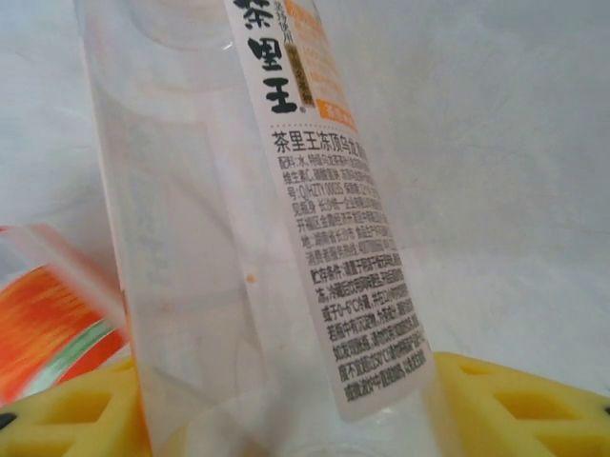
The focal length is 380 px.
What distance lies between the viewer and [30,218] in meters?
0.209

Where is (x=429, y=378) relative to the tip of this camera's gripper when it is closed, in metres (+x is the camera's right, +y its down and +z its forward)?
(0.024, -0.006, -0.019)

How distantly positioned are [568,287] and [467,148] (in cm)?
7.4

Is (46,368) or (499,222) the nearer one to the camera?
(46,368)

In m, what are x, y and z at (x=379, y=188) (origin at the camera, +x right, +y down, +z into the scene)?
(0.038, -0.019, 0.178)

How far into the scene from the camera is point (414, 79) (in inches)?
7.27

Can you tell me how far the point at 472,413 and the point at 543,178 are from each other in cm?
14.2

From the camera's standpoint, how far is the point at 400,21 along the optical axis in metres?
0.191

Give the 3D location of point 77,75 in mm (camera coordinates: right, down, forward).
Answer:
(-133, -92, 221)

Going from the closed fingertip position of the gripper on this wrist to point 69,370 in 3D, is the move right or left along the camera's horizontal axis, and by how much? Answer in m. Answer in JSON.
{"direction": "left", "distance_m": 0.081}

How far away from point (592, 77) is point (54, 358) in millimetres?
250

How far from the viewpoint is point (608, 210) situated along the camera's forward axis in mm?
159

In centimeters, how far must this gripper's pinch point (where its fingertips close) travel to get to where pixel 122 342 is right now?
8.3

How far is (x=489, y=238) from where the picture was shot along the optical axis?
6.51 inches

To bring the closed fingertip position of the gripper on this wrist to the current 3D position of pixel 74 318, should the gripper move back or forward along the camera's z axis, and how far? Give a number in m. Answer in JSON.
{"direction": "forward", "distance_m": 0.043}

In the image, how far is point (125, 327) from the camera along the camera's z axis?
0.143 metres

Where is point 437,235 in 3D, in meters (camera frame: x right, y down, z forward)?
(0.062, 0.003, 0.170)

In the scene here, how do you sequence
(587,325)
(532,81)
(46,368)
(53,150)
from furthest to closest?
(53,150)
(532,81)
(587,325)
(46,368)

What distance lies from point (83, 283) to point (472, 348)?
0.531 ft

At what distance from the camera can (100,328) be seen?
13.7 centimetres

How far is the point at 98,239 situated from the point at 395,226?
0.506 ft

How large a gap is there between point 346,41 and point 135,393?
0.617 feet

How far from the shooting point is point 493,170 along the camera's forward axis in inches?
6.70

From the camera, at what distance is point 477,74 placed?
0.589ft

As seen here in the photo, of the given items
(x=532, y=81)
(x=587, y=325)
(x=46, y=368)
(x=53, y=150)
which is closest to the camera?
(x=46, y=368)

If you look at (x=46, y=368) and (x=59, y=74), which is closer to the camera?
(x=46, y=368)

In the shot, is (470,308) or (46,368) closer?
(46,368)
